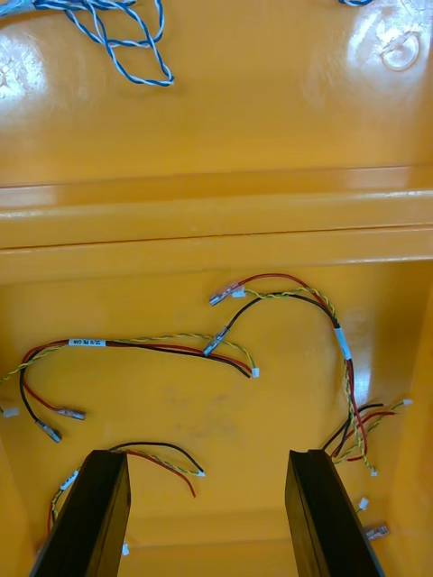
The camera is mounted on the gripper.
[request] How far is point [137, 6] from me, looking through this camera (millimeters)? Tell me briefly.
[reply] Seen from the camera, point [137, 6] lies at a depth of 166mm.
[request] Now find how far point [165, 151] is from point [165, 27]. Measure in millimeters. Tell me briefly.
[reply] The 3D distance between point [165, 27] and point [165, 151] comes to 57mm.
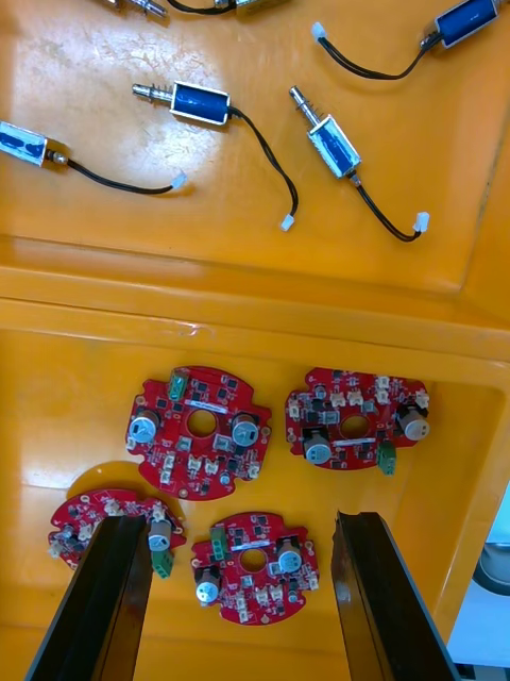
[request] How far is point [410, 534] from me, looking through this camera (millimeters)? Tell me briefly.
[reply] Seen from the camera, point [410, 534] lies at a depth of 280mm.
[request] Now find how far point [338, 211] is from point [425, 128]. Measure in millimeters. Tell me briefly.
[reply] The 3D distance between point [425, 128] and point [338, 211] comes to 65mm.
